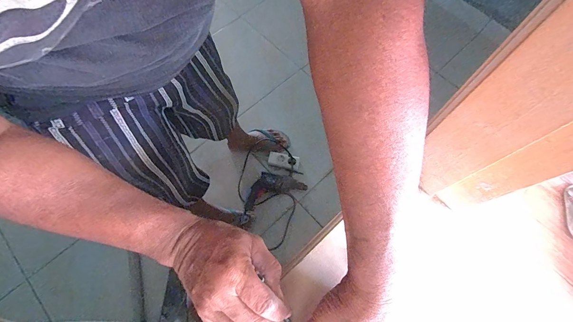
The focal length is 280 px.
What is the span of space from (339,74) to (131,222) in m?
0.255

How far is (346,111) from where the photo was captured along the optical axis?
0.682ft

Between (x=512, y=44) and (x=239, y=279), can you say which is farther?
(x=239, y=279)

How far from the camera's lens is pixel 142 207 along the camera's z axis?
30.8 cm

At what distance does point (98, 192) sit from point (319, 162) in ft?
3.677

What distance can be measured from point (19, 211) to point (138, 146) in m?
0.287

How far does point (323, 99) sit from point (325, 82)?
0.052 ft

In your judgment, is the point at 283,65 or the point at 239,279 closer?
the point at 239,279

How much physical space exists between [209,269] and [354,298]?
138 millimetres

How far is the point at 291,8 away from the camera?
161.3 cm

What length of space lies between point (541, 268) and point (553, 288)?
84 mm

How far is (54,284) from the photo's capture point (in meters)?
1.125

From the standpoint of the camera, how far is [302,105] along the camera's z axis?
144.3 cm

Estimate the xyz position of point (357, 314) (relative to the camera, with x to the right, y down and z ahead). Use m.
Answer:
(0.060, 0.130, 0.240)

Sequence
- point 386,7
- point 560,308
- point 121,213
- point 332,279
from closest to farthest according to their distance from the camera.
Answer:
1. point 386,7
2. point 121,213
3. point 332,279
4. point 560,308

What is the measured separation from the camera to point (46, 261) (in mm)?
1172

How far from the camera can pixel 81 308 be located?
108.2 cm

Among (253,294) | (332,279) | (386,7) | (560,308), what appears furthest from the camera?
(560,308)

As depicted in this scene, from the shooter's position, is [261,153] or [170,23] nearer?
[170,23]

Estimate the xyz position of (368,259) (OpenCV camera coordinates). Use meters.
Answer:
(0.066, 0.079, 0.229)

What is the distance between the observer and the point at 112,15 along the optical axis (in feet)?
0.837

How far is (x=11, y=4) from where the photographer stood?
179 mm

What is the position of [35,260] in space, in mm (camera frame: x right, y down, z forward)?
(-1024, 408, 1160)
